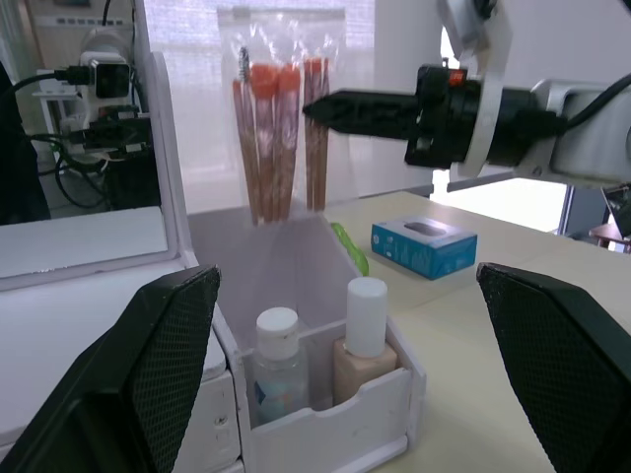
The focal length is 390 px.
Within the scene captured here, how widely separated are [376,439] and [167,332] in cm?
22.0

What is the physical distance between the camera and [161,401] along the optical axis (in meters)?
0.066

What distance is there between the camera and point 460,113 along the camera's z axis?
8.71 inches

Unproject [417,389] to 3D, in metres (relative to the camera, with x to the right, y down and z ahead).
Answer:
(0.066, 0.098, 0.242)

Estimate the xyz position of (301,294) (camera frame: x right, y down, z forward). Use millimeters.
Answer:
(-11, 54, 345)

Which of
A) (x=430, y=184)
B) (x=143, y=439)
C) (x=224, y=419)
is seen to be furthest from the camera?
(x=430, y=184)

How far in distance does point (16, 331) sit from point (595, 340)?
24.6cm

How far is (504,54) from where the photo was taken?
21.1 centimetres

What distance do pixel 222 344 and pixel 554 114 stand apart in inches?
8.51

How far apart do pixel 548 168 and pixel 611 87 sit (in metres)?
0.050

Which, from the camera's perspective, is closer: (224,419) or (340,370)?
(224,419)

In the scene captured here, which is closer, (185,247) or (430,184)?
(185,247)

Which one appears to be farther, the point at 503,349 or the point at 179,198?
the point at 179,198

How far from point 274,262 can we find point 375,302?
0.129 meters

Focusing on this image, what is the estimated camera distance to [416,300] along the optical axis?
450 millimetres

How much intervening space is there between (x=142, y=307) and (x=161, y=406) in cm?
1.7

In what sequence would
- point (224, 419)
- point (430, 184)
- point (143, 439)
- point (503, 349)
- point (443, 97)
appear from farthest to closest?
point (430, 184), point (443, 97), point (224, 419), point (503, 349), point (143, 439)

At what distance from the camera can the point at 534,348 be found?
0.251 feet

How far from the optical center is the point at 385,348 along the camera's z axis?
0.842ft

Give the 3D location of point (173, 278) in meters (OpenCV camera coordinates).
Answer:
(-0.030, 0.010, 0.083)

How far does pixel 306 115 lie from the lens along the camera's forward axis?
0.256 meters

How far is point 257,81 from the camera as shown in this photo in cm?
24.9

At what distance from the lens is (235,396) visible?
0.181 m
